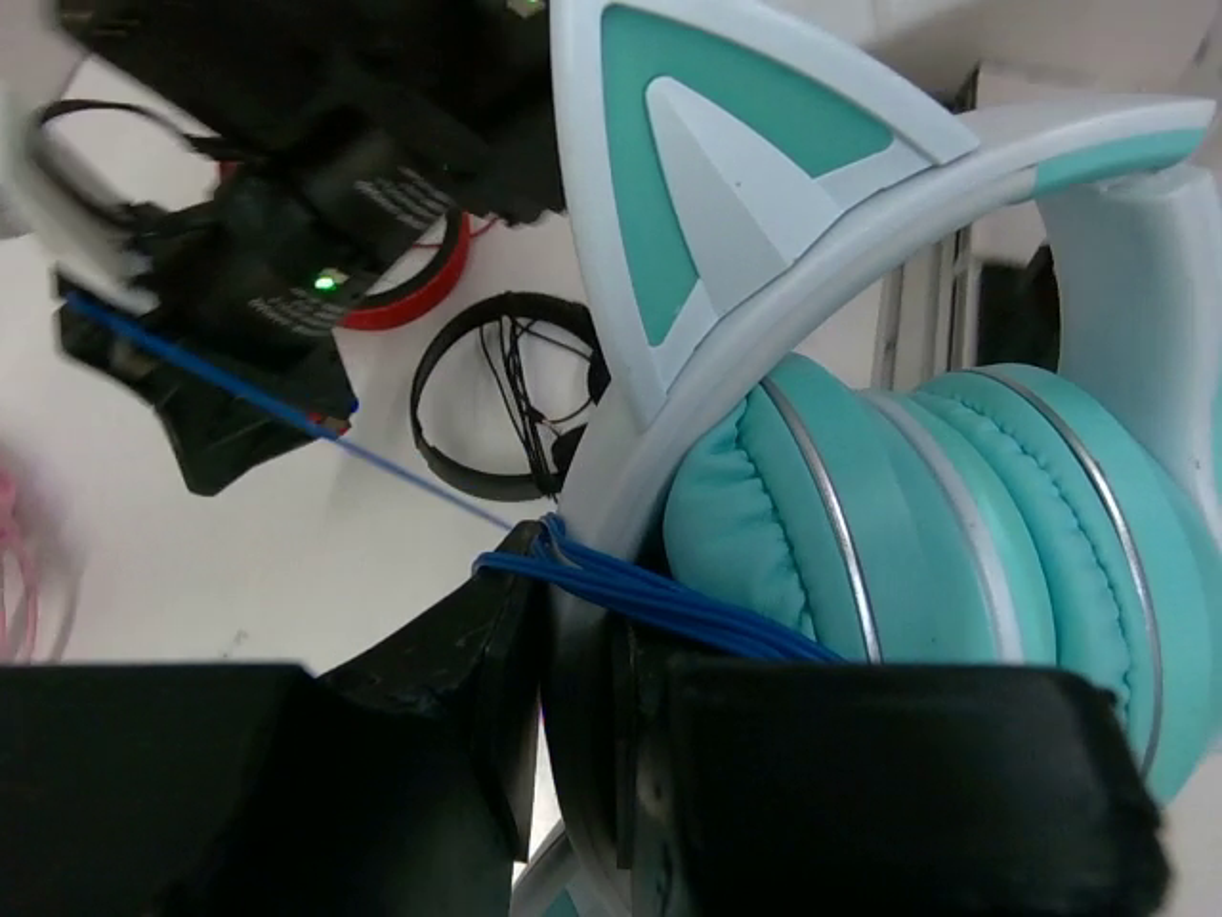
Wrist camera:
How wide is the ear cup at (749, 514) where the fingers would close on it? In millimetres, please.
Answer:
Something like 37 mm.
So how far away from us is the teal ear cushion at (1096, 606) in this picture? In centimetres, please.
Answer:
9.2 cm.
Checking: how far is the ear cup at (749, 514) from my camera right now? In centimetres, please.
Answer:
The depth is 9.0 cm.
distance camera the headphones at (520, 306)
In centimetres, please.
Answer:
It's 54.2 cm away.
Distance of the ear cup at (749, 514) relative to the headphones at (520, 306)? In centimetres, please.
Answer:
47.5 cm or so.
